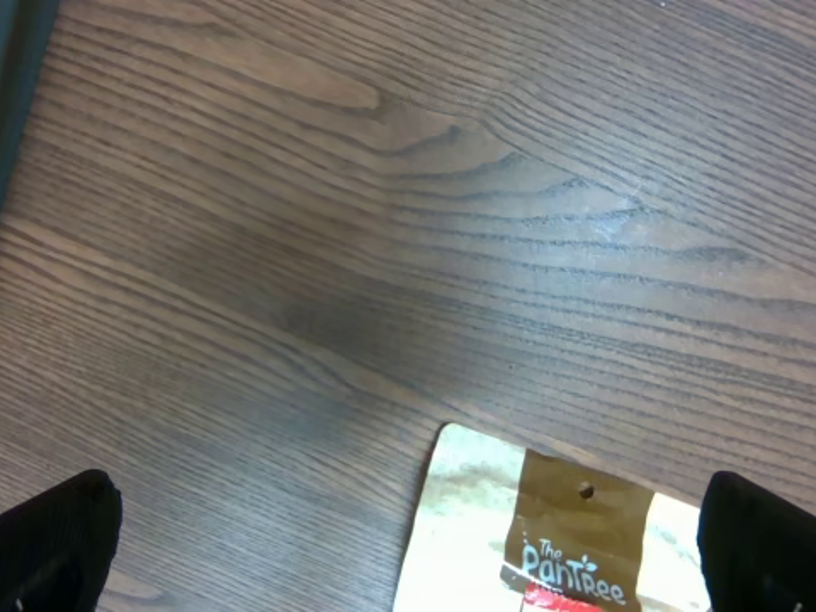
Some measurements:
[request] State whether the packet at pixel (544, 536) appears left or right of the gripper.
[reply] right
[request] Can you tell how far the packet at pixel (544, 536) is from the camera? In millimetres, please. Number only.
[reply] 263
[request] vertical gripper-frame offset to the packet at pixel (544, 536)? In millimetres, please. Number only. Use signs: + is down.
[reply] 142
